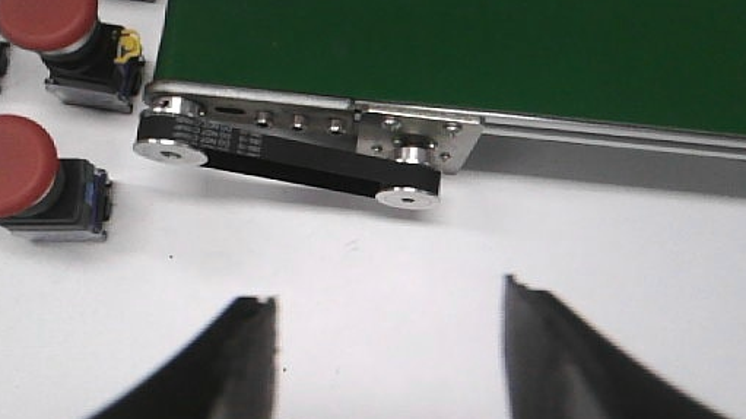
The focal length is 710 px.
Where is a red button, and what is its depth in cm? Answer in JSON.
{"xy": [2, 162], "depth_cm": 25.4}
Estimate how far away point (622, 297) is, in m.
0.328
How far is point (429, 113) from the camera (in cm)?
27.5
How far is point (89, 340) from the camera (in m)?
0.309
